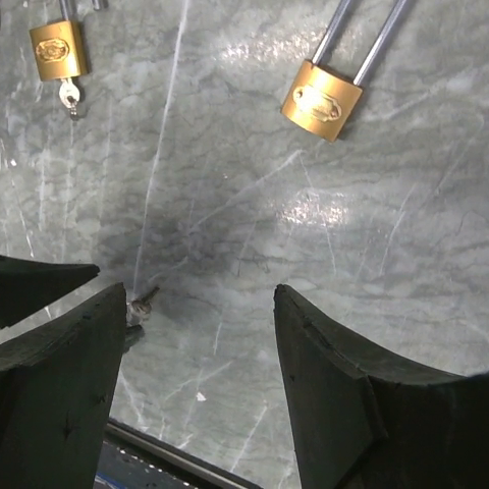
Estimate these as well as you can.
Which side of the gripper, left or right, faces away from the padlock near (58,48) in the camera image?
Right

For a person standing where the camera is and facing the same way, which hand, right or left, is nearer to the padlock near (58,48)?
Left

